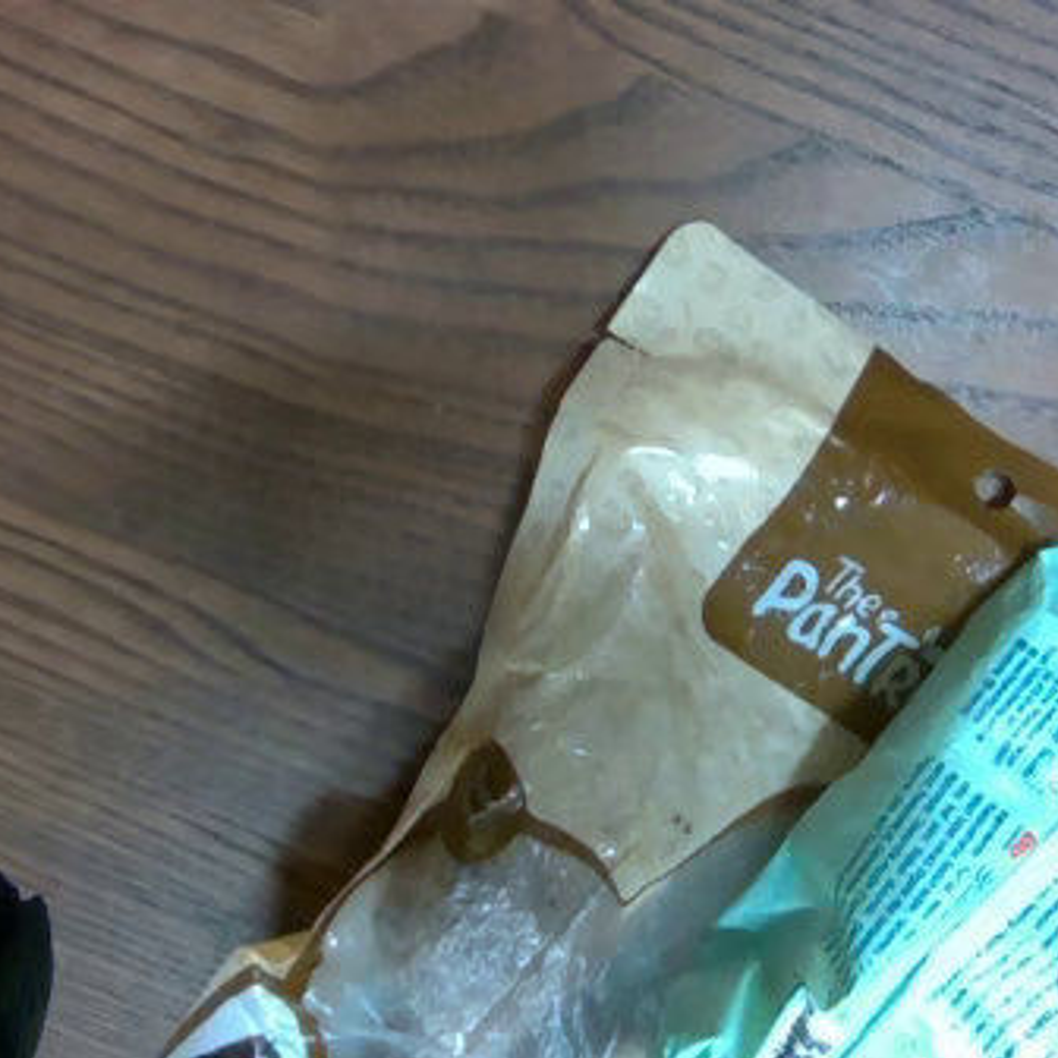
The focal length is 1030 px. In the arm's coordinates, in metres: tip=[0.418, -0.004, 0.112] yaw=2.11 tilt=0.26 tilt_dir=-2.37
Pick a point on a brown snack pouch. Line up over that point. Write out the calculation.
Brown snack pouch: at (706, 675)
Going straight down, the gripper lands at: (544, 656)
Offset right in the picture ≈ 0.029 m
Offset up in the picture ≈ -0.004 m
Picture right, in the arm's axes = (cos(yaw), sin(yaw)) = (cos(2.11), sin(2.11)) = (-0.513, 0.858)
Picture up, in the arm's axes = (-sin(yaw), cos(yaw)) = (-0.858, -0.513)
Move = offset right * picture right + offset up * picture up = 0.029 * (-0.513, 0.858) + (-0.004) * (-0.858, -0.513) = (-0.011, 0.027) m
Goal = tip + move = (0.418, -0.004) + (-0.011, 0.027) = (0.407, 0.023) m
Distance to move = sqrt((-0.011)^2 + 0.027^2) = 0.029 m
Lined up to begin with (within 0.02 m)? 0.029 >= 0.02, so no
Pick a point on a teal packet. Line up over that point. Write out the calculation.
Teal packet: at (1021, 851)
Going straight down, the gripper lands at: (544, 656)
Offset right in the picture ≈ 0.081 m
Offset up in the picture ≈ -0.029 m
Picture right, in the arm's axes = (cos(yaw), sin(yaw)) = (cos(2.11), sin(2.11)) = (-0.513, 0.858)
Picture up, in the arm's axes = (-sin(yaw), cos(yaw)) = (-0.858, -0.513)
Move = offset right * picture right + offset up * picture up = 0.081 * (-0.513, 0.858) + (-0.029) * (-0.858, -0.513) = (-0.017, 0.084) m
Goal = tip + move = (0.418, -0.004) + (-0.017, 0.084) = (0.401, 0.080) m
Distance to move = sqrt((-0.017)^2 + 0.084^2) = 0.086 m
Lined up to begin with (within 0.02 m)? 0.086 >= 0.02, so no
